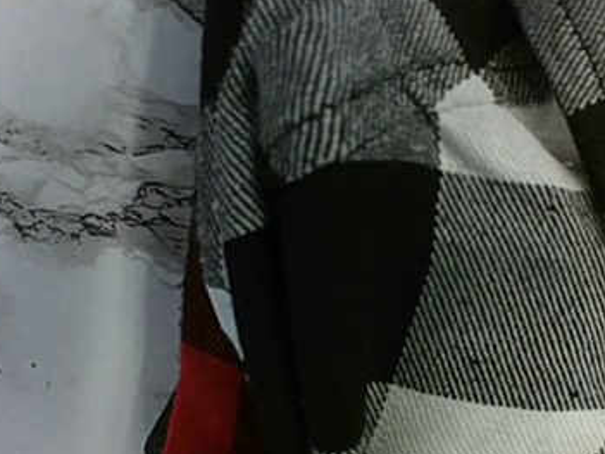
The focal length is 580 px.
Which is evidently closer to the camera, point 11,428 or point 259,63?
point 259,63

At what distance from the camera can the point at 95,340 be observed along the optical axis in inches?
6.02

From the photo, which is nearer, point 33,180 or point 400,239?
point 400,239

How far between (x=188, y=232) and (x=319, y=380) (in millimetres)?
91

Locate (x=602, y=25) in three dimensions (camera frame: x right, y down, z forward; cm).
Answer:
(4.3, -2.8, 7.1)

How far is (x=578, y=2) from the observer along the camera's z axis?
2.80 inches

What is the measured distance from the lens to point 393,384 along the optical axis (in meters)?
0.081

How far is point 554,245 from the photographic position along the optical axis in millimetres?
77

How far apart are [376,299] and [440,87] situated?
3.0 centimetres

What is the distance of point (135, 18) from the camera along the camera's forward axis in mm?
148

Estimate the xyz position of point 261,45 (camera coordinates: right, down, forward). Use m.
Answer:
(-0.006, -0.024, 0.076)

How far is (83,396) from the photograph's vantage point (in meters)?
0.153

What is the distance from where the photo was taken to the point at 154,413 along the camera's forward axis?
15.8 centimetres

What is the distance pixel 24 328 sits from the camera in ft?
0.486

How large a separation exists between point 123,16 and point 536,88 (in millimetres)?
116

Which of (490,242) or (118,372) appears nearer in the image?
(490,242)

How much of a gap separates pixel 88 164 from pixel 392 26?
0.102 meters

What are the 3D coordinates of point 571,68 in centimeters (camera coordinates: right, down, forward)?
(3.8, -2.2, 7.4)

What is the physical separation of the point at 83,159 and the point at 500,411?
0.394 feet

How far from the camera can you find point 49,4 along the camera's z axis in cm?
14.3
